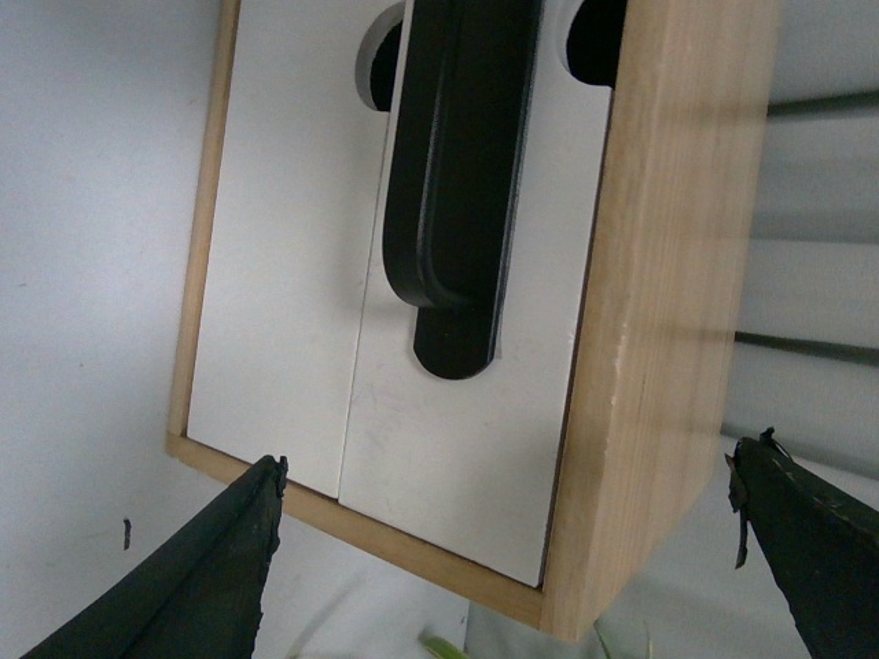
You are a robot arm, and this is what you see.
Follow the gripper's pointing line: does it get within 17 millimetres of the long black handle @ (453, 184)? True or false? false
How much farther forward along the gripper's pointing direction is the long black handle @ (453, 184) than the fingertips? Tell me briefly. 76 millimetres or so.
